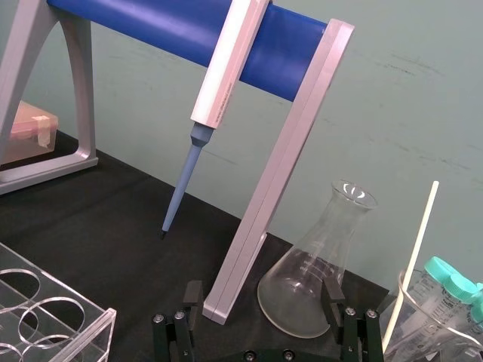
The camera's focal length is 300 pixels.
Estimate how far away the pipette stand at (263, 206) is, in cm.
25.4
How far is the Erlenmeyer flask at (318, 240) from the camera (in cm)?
28.5
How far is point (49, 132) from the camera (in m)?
0.417
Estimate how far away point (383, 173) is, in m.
0.594
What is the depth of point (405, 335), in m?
0.248
